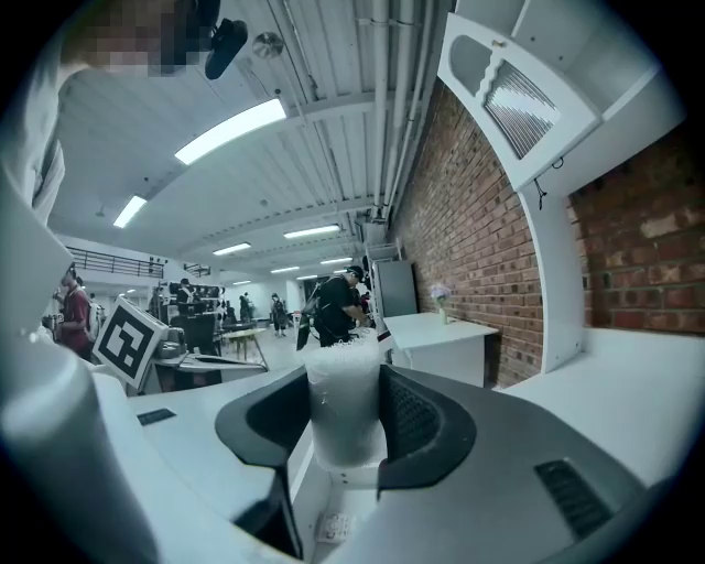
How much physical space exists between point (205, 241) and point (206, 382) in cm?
478.6

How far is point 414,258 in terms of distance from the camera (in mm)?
2343

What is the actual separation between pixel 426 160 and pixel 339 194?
1839 mm

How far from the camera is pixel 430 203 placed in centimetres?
152.7

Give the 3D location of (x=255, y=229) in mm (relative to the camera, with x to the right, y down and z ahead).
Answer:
(-2022, -1126, 3210)

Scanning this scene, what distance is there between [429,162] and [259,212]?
3.041 metres

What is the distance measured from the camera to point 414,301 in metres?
2.304

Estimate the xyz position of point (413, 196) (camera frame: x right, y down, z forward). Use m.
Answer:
(0.838, -1.123, 1.970)

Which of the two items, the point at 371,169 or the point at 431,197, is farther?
the point at 371,169

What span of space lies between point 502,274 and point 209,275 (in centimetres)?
585.5

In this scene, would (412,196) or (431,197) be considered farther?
(412,196)

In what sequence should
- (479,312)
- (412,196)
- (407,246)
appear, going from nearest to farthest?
(479,312) → (412,196) → (407,246)

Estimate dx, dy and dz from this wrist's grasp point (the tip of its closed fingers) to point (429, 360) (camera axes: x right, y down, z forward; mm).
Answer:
(437, 373, 701)

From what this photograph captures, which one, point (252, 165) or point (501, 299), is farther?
point (252, 165)

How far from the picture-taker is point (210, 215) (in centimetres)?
258.9

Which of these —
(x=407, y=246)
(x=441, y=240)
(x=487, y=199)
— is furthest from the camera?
(x=407, y=246)

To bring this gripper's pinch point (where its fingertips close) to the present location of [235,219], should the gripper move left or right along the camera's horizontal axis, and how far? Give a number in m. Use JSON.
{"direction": "left", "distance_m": 2.383}

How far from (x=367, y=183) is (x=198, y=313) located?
122.63 inches

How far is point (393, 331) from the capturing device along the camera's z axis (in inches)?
51.17

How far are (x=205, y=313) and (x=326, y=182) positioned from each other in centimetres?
258.4

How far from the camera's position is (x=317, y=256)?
440.2 cm

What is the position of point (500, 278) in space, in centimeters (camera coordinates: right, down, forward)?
(85.3, -2.3, 75.5)

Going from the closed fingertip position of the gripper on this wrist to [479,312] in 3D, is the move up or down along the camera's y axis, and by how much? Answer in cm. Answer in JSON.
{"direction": "down", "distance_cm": 15.4}

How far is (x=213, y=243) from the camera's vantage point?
10.860 feet

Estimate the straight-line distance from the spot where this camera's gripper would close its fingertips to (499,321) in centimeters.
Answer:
112.5

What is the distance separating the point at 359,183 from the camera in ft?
8.646

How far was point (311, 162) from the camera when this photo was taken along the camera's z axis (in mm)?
2016
